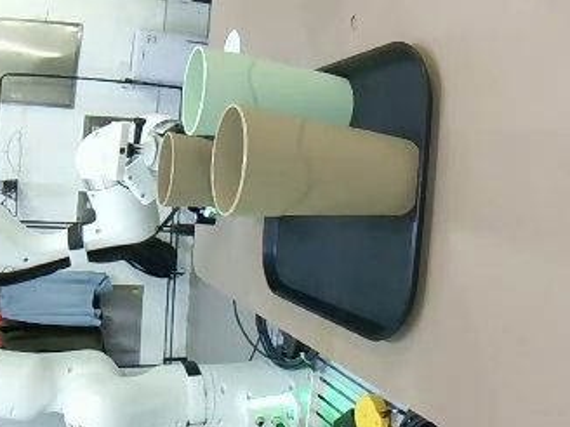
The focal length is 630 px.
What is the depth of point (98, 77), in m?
3.955
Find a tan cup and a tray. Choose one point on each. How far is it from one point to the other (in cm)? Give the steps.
Tan cup: pixel (280, 164), depth ≈ 44.0 cm
Tray: pixel (343, 268), depth ≈ 62.5 cm
Offset in the image plane ≈ 10.0 cm
Depth offset = 62.5 - 44.0 = 18.5 cm
Straight-line distance = √(offset in the image plane² + depth offset²) = √(10.0² + 18.5²) = 21.0 cm
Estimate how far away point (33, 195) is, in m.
3.987
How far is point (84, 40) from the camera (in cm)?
389.2
